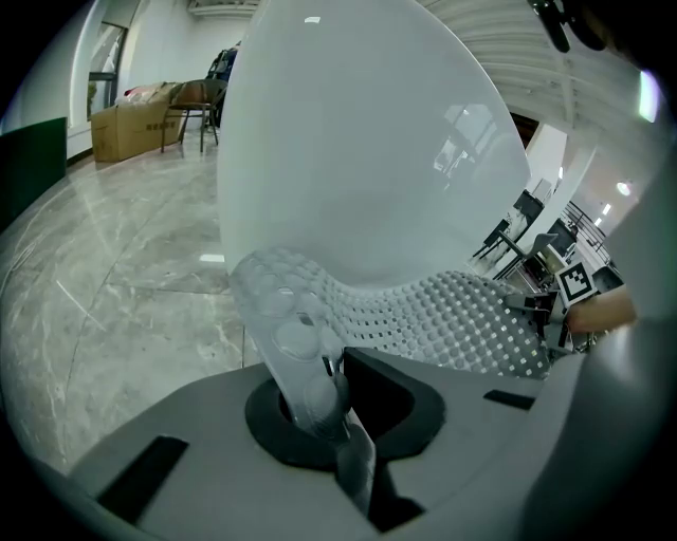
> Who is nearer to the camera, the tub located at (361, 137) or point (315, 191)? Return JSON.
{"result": "tub located at (361, 137)"}
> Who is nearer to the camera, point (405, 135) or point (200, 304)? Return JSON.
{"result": "point (405, 135)"}
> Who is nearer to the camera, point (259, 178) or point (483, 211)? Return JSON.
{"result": "point (259, 178)"}
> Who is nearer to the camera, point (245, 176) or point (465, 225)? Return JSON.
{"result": "point (245, 176)"}
